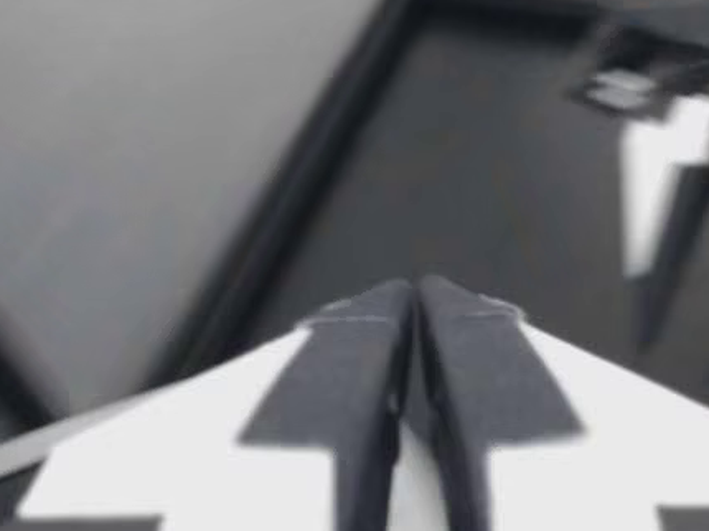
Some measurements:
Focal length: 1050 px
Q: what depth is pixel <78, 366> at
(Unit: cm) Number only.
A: 49.9
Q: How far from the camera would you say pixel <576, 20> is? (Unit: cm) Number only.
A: 65.2
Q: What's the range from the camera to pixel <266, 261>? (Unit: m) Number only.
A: 0.586
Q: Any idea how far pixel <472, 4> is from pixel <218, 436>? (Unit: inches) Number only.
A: 25.2
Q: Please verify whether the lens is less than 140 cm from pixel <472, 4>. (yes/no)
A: yes
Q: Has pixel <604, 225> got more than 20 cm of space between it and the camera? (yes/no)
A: yes
